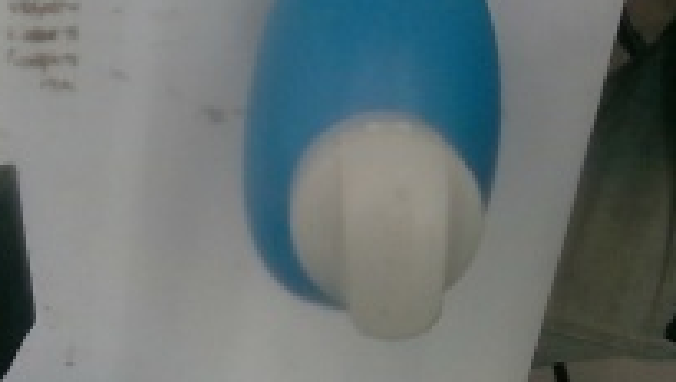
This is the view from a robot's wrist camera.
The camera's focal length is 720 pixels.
Pick the farther one: the white cap at pixel (x=384, y=228) or pixel (x=308, y=47).
pixel (x=308, y=47)
How far does the camera sit from pixel (x=285, y=304) (cm)? Just the number.
33.8
Say the depth of pixel (x=311, y=340). Give it in cm. Just the number.
34.6
Need depth of pixel (x=51, y=80) from the camera. Give it in cm. Just the number.
29.4
Which is closer: pixel (x=440, y=195), pixel (x=308, y=51)?
pixel (x=440, y=195)
Between pixel (x=51, y=80) and pixel (x=308, y=47), how far is it (cm)? Just the number.
19.4
Need depth of pixel (x=542, y=143) from the camera. Give it in cm. Just the number.
31.9
